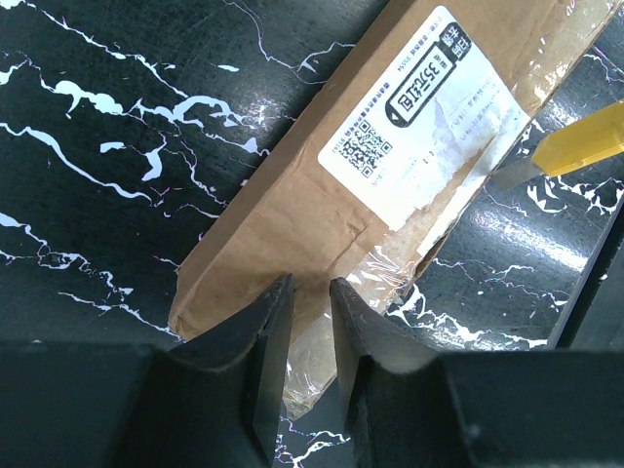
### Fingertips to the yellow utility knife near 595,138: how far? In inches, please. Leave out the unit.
4.2

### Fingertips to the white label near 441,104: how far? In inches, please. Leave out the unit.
3.5

